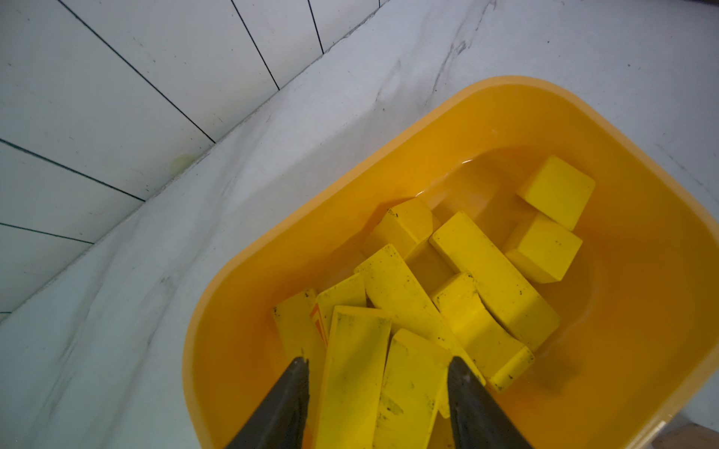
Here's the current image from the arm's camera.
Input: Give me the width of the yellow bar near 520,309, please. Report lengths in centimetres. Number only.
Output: 2.8
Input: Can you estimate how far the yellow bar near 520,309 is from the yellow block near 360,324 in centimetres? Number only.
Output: 10.2
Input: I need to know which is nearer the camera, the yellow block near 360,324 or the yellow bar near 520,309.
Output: yellow block
